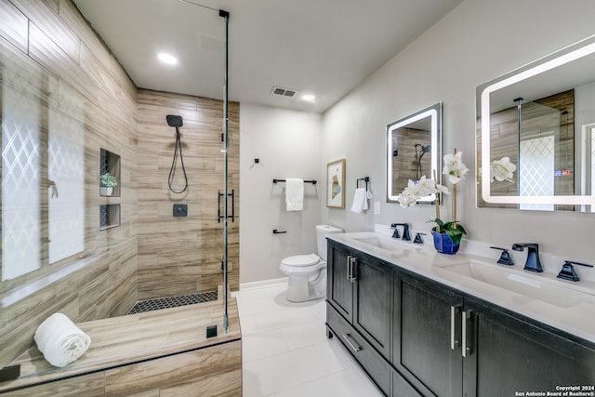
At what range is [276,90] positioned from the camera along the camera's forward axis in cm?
259

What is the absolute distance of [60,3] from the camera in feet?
4.42

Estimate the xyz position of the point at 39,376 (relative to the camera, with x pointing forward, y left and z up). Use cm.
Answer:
(103, 118, -81)

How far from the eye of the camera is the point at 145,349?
120cm

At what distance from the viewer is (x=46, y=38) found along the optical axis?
1.26 metres

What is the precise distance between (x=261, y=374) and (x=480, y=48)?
251 cm

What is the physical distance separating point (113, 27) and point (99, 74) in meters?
0.37

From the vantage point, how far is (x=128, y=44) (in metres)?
1.83

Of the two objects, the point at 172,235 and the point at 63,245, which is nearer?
the point at 63,245

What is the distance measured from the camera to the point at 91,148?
1706 mm

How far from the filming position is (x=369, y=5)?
1450 millimetres

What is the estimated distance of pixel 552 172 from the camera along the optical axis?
1035 mm

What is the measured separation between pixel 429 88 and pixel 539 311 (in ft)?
5.00

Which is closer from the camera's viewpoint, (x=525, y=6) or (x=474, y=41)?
(x=525, y=6)

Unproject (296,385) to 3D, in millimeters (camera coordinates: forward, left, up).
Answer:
(1472, 9, -1228)

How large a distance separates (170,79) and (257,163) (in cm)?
127

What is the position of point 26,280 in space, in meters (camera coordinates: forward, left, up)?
(1.16, 1.40, -0.42)

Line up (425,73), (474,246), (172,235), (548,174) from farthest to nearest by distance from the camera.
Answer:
(172,235)
(425,73)
(474,246)
(548,174)

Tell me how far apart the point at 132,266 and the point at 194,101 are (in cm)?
193

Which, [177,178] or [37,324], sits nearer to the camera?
[37,324]

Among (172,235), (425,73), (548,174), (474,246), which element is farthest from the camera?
(172,235)

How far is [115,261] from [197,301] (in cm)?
90

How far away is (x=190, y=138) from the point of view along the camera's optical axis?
2615mm
